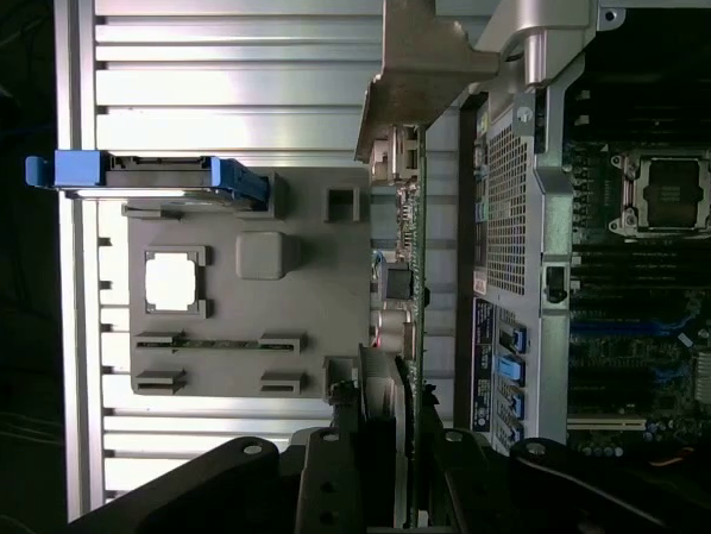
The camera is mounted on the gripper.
How far away does point (555, 255) sit from the point where this was shot? (Unit: cm) Return JSON.
Answer: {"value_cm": 25.4}
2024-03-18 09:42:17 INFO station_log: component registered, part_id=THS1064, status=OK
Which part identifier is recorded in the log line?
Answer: The recorded part identifier is THS1064.
depth check: point (455, 331) vs point (585, 481), which is farther
Return JSON.
Answer: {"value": "point (455, 331)"}
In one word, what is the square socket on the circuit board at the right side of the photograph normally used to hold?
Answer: Processor
At what distance from the camera does the point at (538, 274) appear? (Unit: cm) Return JSON.
Answer: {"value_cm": 25.8}
Straight-line distance, the point at (538, 274) to point (314, 11)? (Unit: cm) Return JSON.
Answer: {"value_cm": 31.0}
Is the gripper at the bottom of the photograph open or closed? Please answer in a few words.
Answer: Closed on a circuit board.
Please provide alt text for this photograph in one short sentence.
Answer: A gripper is positioned over computer components, with a grey fixture on a ribbed metal surface and an open computer chassis to the right.
